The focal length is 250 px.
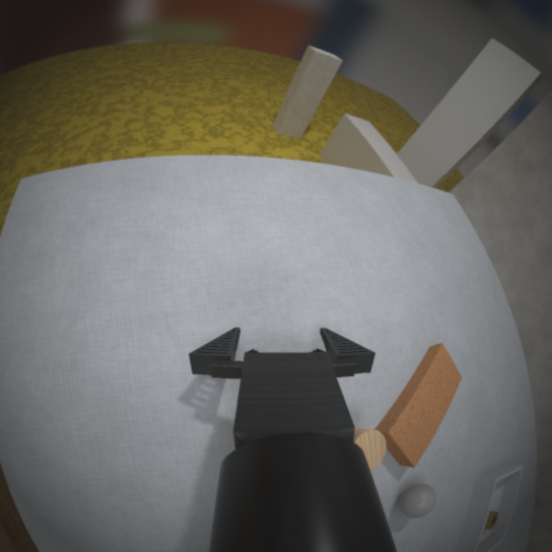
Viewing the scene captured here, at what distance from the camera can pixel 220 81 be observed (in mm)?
1815

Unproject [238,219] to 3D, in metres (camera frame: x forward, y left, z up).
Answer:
(0.238, 0.038, 0.056)

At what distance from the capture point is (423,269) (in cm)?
31.1

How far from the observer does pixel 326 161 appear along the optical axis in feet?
5.161

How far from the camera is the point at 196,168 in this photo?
252 millimetres

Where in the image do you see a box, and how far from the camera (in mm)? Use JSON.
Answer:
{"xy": [421, 407], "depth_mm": 188}

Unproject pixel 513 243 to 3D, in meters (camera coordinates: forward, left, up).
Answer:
(0.389, -0.562, 0.076)

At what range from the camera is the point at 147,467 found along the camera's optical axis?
0.120 metres

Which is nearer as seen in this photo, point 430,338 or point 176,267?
point 176,267

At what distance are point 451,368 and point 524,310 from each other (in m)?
0.414

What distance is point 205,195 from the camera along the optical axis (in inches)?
9.38

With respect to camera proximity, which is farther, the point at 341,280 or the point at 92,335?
the point at 341,280

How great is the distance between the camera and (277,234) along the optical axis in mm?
246

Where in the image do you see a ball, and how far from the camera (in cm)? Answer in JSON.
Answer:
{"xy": [417, 501], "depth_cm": 13.2}

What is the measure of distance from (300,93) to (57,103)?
1983 mm

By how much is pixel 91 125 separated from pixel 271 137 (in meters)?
1.286

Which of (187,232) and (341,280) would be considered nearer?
(187,232)

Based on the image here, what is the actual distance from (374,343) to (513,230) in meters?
0.518

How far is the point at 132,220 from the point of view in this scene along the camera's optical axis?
0.199 metres
